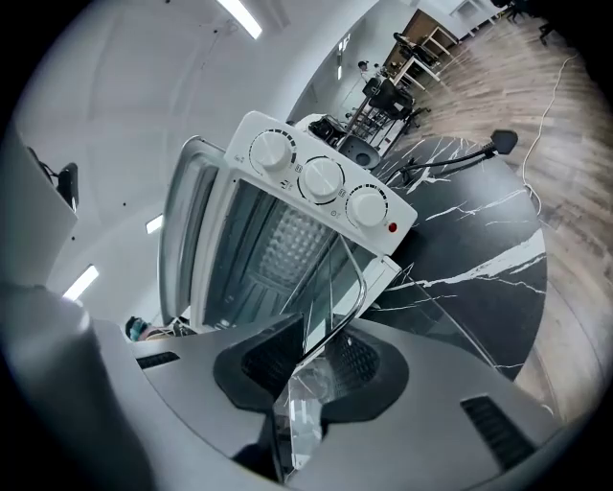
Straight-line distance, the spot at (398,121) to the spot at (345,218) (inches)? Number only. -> 141.0
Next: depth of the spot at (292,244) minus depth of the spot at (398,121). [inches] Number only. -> -66.6
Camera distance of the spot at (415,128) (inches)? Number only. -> 68.1
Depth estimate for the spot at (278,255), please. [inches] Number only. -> 17.7
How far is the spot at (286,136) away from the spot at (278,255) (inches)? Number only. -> 14.2
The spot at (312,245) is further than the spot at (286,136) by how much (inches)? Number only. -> 12.2
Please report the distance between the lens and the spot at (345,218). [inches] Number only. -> 6.5
